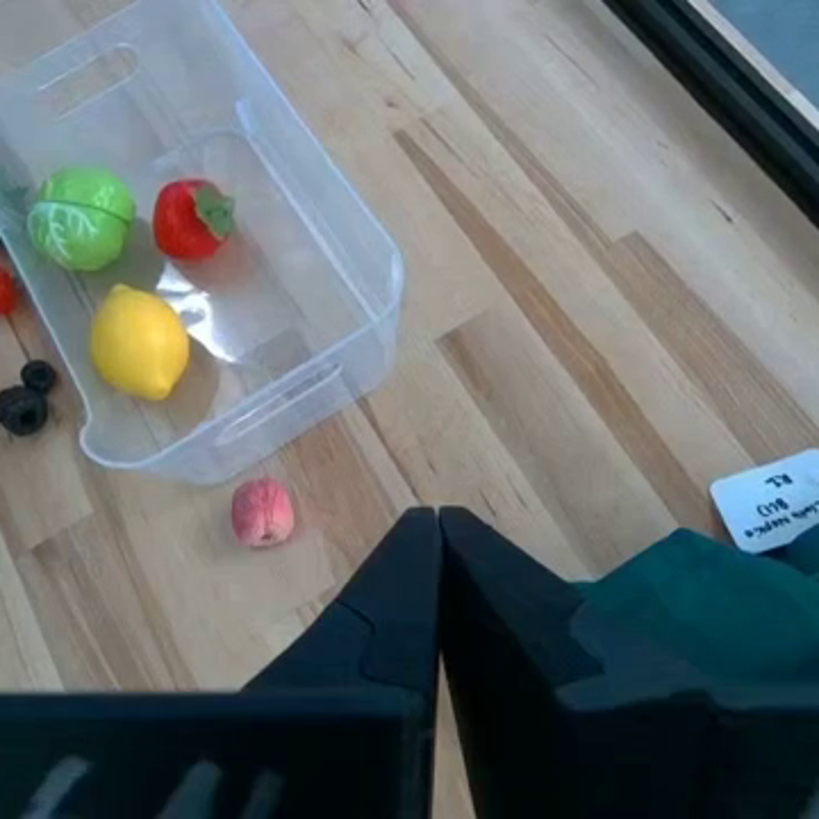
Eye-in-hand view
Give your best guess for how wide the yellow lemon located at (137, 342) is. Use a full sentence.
Width-wise, the yellow lemon located at (137, 342) comes in at 5 centimetres.
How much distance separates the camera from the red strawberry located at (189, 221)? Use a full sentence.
From where the picture was taken, the red strawberry located at (189, 221) is about 37 centimetres away.
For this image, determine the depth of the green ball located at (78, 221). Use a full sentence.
The camera is separated from the green ball located at (78, 221) by 36 centimetres.
